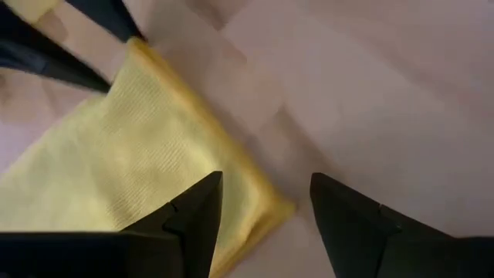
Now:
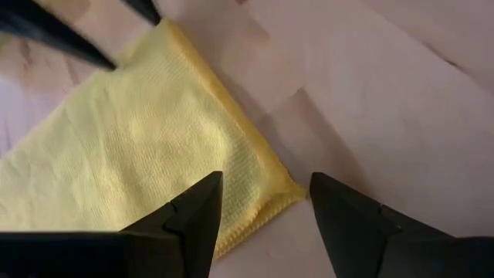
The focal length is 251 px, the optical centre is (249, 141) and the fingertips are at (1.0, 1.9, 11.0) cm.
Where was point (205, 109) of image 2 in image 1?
[191, 133]
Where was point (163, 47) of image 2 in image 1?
[143, 74]
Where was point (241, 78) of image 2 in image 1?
[224, 101]
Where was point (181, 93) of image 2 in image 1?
[166, 118]
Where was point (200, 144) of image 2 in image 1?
[187, 168]
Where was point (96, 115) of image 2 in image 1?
[81, 146]
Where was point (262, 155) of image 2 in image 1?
[250, 175]
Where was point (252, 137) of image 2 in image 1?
[239, 159]
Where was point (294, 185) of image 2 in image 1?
[282, 202]
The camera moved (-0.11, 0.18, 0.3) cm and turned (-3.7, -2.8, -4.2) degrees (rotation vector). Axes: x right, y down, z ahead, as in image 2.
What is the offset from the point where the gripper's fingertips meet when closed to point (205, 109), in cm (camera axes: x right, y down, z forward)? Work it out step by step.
In image 1: (191, 133)
Lens distortion: small
Without the rotation = (191, 133) rotated by (3.7, 2.8, 4.2) degrees = (205, 113)
Shift in y = 113 - 109 = 4 px, too small to triangulate
Depth ≈ 13.5 cm
Right of the camera = (x - centre x) * depth / focal length = (205 - 249) * 13.5 / 251 = -2.4 cm
Down from the camera = (y - centre y) * depth / focal length = (109 - 141) * 13.5 / 251 = -1.7 cm
Offset = (right, down, depth) - fingertips = (-2.4, -1.7, 13.5) - (1.0, 1.9, 11.0) = (-3.4, -3.6, 2.5) cm
Between the fingers? no
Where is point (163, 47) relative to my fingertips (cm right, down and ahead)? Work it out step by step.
In image 1: (143, 74)
Lens distortion: small
Without the rotation = (143, 74) rotated by (3.7, 2.8, 4.2) degrees = (161, 51)
Shift in y = 51 - 47 = 4 px, too small to triangulate
Depth ≈ 15.6 cm
Right of the camera = (x - centre x) * depth / focal length = (163 - 249) * 15.6 / 251 = -5.3 cm
Down from the camera = (y - centre y) * depth / focal length = (47 - 141) * 15.6 / 251 = -5.8 cm
Offset = (right, down, depth) - fingertips = (-5.3, -5.8, 15.6) - (1.0, 1.9, 11.0) = (-6.3, -7.7, 4.6) cm
Between the fingers? no
